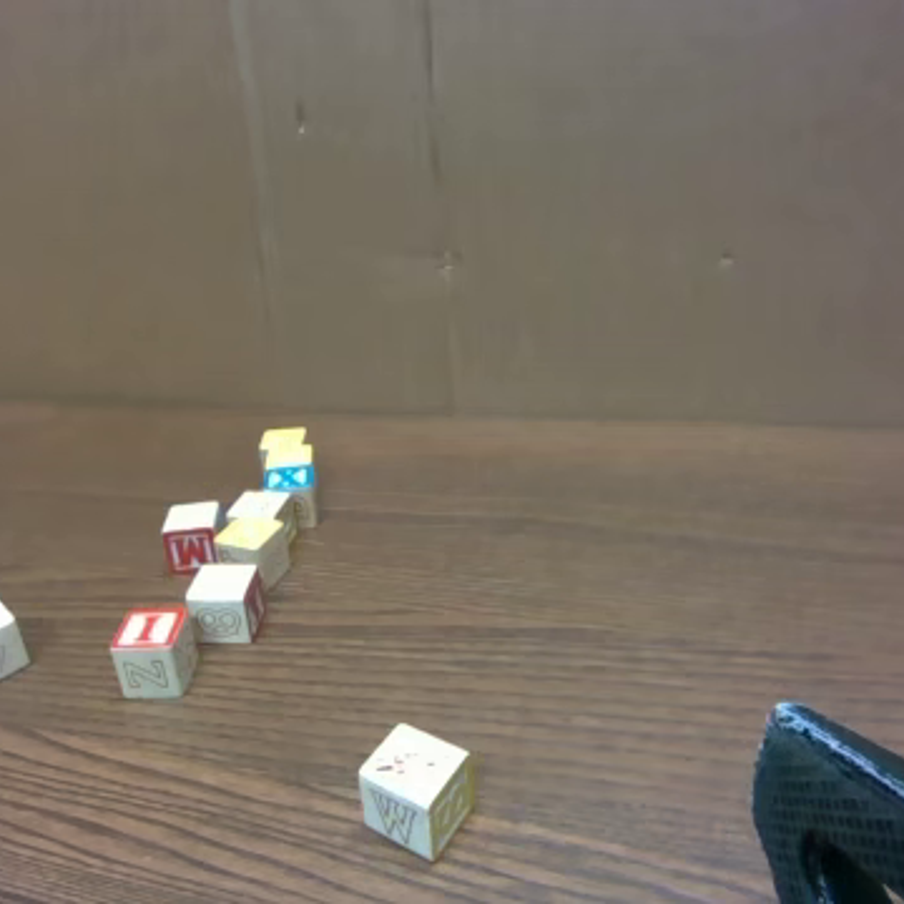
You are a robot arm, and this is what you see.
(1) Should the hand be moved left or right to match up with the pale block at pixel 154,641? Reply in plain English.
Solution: The pale block at pixel 154,641 lies to the gripper's left.
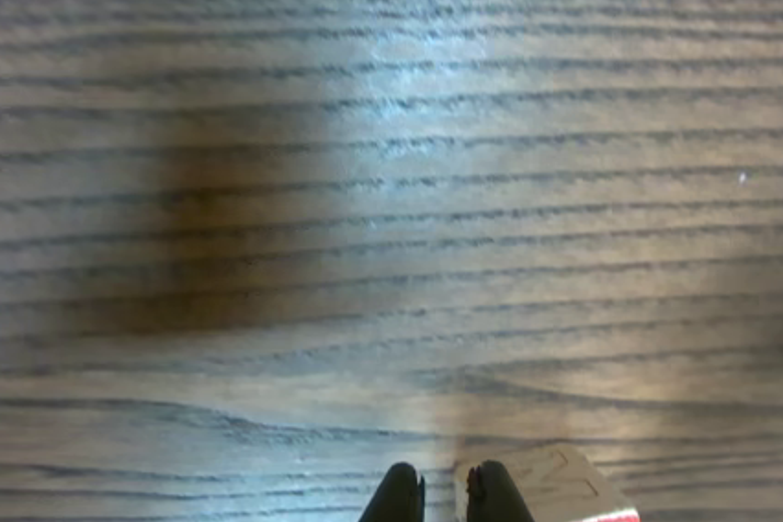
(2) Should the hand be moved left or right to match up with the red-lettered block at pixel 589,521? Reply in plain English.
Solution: The red-lettered block at pixel 589,521 lies to the gripper's right.
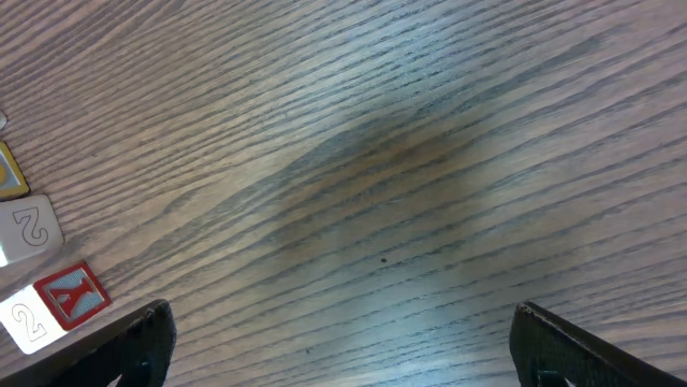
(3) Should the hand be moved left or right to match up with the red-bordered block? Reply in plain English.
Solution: The red-bordered block lies to the gripper's left.
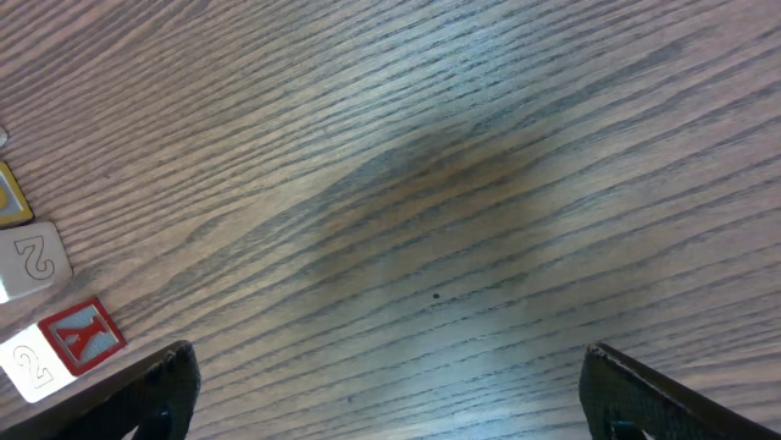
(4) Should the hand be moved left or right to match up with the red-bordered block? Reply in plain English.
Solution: The red-bordered block lies to the gripper's left.
